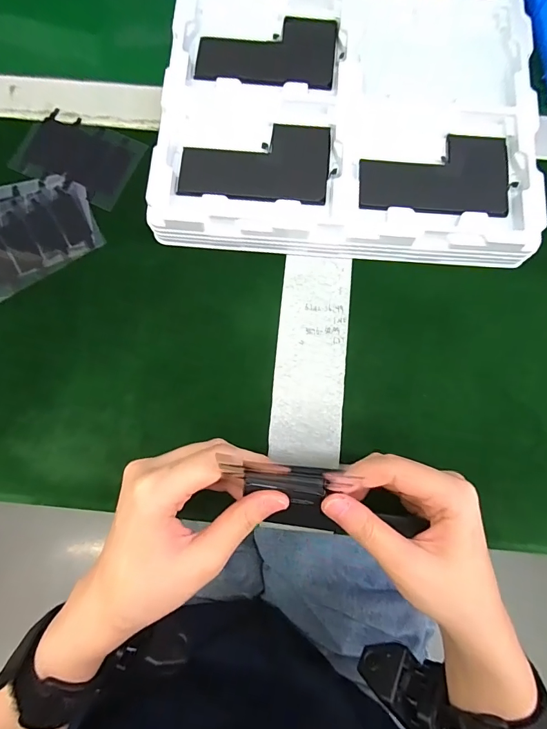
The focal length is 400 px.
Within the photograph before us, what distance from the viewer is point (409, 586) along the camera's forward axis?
0.198 metres

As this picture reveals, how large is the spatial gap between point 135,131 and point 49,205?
94 millimetres

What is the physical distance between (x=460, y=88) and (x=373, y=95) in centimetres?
6.7

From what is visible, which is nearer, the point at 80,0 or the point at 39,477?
the point at 39,477

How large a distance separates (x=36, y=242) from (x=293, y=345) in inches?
8.36

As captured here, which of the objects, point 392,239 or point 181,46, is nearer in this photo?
point 392,239

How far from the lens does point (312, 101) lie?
30.2 cm

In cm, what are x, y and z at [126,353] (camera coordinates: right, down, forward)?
(-10.6, -0.8, 28.8)

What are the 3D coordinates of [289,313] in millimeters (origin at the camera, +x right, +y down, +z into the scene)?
(12, -38, 293)

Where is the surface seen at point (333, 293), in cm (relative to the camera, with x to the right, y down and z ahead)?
(4.5, -5.3, 29.7)

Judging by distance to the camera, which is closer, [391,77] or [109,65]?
[391,77]

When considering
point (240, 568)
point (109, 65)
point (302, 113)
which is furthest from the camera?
point (109, 65)

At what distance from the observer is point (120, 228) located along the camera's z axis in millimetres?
306

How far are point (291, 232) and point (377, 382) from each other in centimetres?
12.2

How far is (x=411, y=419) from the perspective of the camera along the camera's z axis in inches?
11.04

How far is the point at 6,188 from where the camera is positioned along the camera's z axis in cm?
31.4

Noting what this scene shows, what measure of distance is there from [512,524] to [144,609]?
9.19 inches

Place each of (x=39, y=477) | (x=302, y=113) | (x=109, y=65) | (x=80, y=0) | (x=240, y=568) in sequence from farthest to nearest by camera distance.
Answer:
(x=109, y=65) > (x=80, y=0) > (x=240, y=568) > (x=302, y=113) > (x=39, y=477)

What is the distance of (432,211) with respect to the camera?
0.281 m

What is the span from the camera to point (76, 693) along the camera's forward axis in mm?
216

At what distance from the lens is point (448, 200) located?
28.5 cm

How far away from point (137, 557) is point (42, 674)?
9.2 centimetres

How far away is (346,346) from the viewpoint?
288 mm
